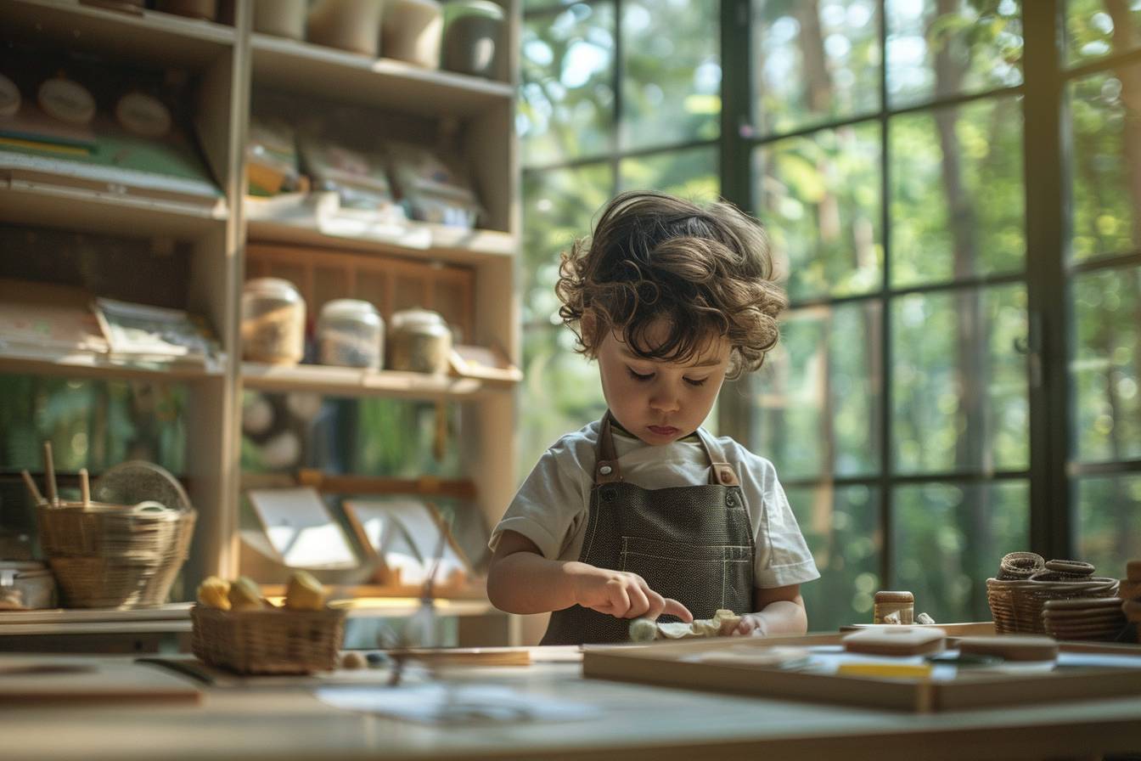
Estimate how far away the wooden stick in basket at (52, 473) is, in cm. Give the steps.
Edge pixels: (46, 440), (54, 505)
True size ≈ 11.9 cm
Size in pixels = √((54 − 46)² + (505 − 440)²) = 65 px
Focal length ≈ 1200 px
Depth = focal length × true size ÷ size in pixels = 1200 × 11.9 ÷ 65 = 219.7 cm
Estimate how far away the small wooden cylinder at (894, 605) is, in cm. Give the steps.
Edge pixels: (873, 613), (915, 613)
True size ≈ 4.7 cm
Size in pixels = 915 − 873 = 42 px
Depth = focal length × true size ÷ size in pixels = 1200 × 4.7 ÷ 42 = 134.3 cm
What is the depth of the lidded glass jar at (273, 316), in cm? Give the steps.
Edge pixels: (274, 277), (274, 364)
True size ≈ 18.4 cm
Size in pixels = 364 − 277 = 87 px
Depth = focal length × true size ÷ size in pixels = 1200 × 18.4 ÷ 87 = 253.8 cm
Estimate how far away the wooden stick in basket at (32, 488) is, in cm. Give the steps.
Edge pixels: (22, 470), (42, 505)
True size ≈ 7.4 cm
Size in pixels = √((42 − 22)² + (505 − 470)²) = 40 px
Depth = focal length × true size ÷ size in pixels = 1200 × 7.4 ÷ 40 = 222.0 cm
